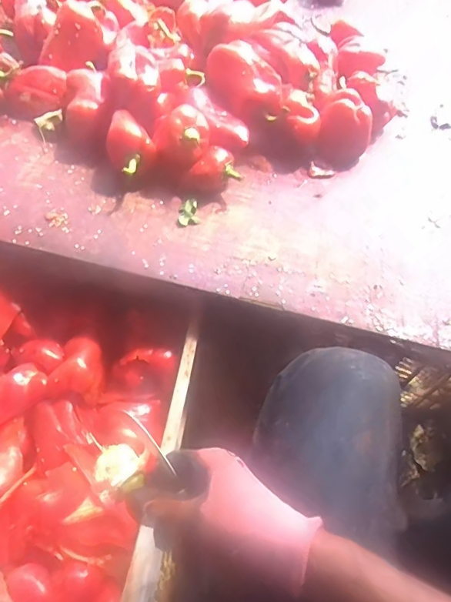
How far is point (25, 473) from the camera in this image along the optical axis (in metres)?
0.60

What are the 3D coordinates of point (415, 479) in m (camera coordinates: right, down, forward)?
(0.338, 0.318, 0.774)

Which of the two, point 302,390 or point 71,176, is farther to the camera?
point 71,176

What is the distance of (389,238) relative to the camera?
623 mm

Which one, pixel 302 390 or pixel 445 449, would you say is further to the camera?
pixel 445 449

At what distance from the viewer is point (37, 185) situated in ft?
2.15

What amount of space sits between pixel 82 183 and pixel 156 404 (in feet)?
1.15

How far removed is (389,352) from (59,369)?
1.674 feet

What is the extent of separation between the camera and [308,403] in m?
0.42

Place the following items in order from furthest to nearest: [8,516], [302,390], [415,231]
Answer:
[415,231] > [8,516] > [302,390]

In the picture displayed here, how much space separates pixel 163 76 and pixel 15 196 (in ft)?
1.00

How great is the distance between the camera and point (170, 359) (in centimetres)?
62.6

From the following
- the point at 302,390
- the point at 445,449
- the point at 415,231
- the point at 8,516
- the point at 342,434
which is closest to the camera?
the point at 342,434

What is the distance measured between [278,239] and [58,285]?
1.137 feet

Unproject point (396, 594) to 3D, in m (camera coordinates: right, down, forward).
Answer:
(0.114, 0.195, 0.290)

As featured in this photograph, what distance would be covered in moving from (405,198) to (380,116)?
0.514ft

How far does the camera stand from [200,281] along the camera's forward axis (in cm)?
57.8

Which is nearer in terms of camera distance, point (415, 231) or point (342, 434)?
point (342, 434)

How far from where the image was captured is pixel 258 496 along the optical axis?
33.9 cm

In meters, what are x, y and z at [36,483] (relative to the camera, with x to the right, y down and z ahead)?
(-0.238, 0.231, 0.550)

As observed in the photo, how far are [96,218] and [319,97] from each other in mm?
409

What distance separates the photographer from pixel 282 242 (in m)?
0.63

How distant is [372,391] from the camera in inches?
16.36
